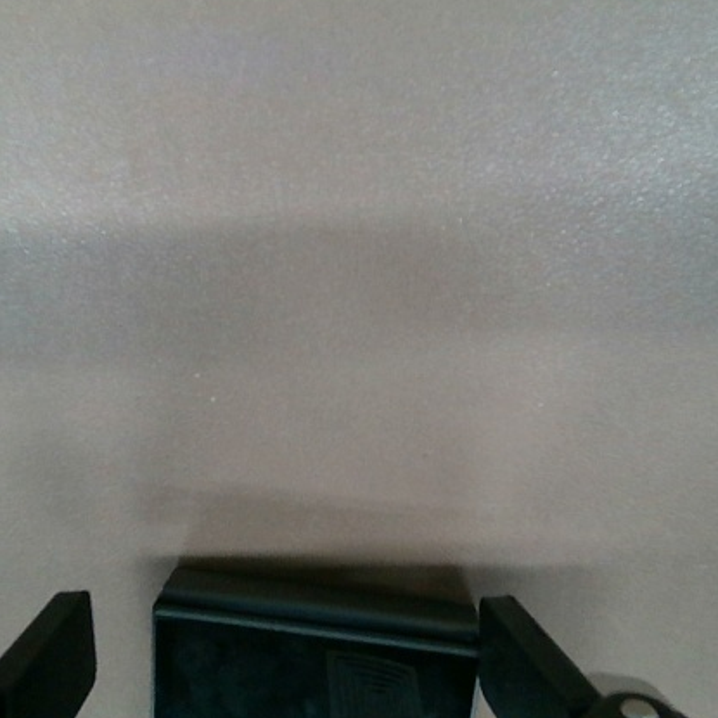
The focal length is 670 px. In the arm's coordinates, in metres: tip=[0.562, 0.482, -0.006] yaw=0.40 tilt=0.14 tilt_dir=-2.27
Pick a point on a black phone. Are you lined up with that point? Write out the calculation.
Black phone: pixel (317, 666)
Spot straight below the gripper: (290, 601)
Offset right in the picture ≈ 0.010 m
Offset up in the picture ≈ -0.001 m
Picture right, in the arm's axes = (cos(yaw), sin(yaw)) = (cos(0.40), sin(0.40)) = (0.921, 0.389)
Picture up, in the arm's axes = (-sin(yaw), cos(yaw)) = (-0.389, 0.921)
Move = offset right × picture right + offset up × picture up = 0.010 × (0.921, 0.389) + (-0.001) × (-0.389, 0.921) = (0.010, 0.003) m
New position = tip + move = (0.562, 0.482) + (0.010, 0.003) = (0.572, 0.485) m
Distance to move = √(0.010² + 0.003²) = 0.010 m
Lined up (within 0.02 m)? 0.010 < 0.02, so yes
